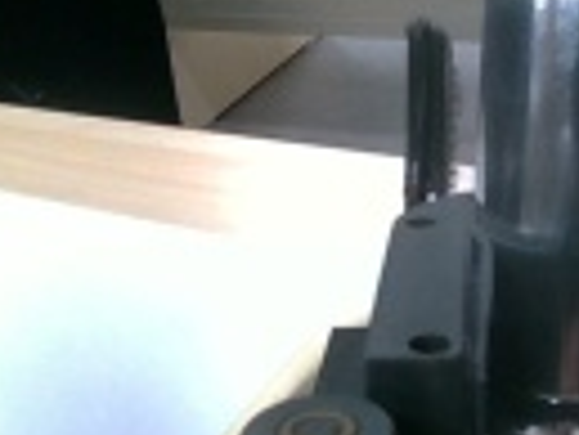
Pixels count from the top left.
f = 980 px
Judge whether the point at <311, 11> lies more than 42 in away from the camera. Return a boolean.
true

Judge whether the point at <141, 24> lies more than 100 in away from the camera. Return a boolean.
false

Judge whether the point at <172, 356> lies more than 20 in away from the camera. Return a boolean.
false

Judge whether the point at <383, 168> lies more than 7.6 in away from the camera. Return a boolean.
true

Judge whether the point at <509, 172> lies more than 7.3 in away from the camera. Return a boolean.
false

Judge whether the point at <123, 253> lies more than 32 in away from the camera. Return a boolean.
false

